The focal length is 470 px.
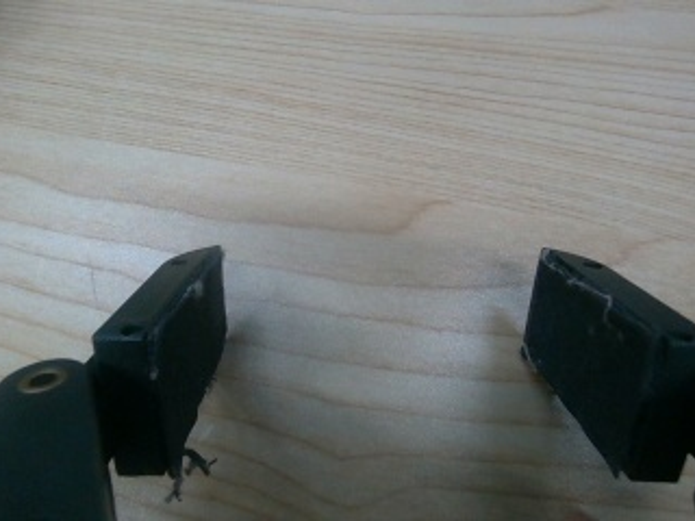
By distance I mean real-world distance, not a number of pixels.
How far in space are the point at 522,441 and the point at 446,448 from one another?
16mm

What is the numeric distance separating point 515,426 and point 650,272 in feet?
0.18

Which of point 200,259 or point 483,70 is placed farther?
point 483,70

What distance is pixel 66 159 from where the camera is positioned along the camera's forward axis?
0.429 feet

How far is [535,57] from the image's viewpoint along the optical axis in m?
0.16

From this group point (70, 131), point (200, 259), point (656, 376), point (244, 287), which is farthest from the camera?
point (70, 131)

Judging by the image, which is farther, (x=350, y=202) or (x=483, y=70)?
(x=483, y=70)

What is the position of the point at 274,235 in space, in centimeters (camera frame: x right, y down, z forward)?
(-1.9, -0.6, 12.0)

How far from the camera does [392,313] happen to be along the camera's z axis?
11.1cm

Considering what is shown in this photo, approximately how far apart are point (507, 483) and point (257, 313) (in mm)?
63

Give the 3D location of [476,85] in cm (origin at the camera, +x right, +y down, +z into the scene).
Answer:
(4.1, -5.5, 14.9)

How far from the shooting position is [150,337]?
0.198 ft

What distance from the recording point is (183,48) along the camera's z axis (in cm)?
15.5

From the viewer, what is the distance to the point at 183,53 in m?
0.15

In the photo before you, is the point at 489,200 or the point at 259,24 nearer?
the point at 489,200

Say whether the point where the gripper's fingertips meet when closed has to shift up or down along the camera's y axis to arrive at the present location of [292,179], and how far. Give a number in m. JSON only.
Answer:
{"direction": "up", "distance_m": 0.029}

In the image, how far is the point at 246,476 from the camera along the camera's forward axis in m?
0.09

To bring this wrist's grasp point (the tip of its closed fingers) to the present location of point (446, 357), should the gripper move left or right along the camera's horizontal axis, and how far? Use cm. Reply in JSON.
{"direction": "right", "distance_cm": 1.8}

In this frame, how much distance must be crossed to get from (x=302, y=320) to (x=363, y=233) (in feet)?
0.09

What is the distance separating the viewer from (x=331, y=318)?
110 mm

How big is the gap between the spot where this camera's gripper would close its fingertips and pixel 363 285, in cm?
0.2

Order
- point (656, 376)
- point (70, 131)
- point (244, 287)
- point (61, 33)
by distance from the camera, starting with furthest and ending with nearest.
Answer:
point (61, 33) → point (70, 131) → point (244, 287) → point (656, 376)

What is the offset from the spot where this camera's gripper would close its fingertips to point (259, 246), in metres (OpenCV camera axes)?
(-0.027, -0.010, 0.006)

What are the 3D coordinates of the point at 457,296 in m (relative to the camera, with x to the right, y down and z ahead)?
(0.026, 0.009, 0.114)

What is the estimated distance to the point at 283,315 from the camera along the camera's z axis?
0.361 ft

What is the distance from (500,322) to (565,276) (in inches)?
1.28

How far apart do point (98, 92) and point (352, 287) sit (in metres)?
0.10
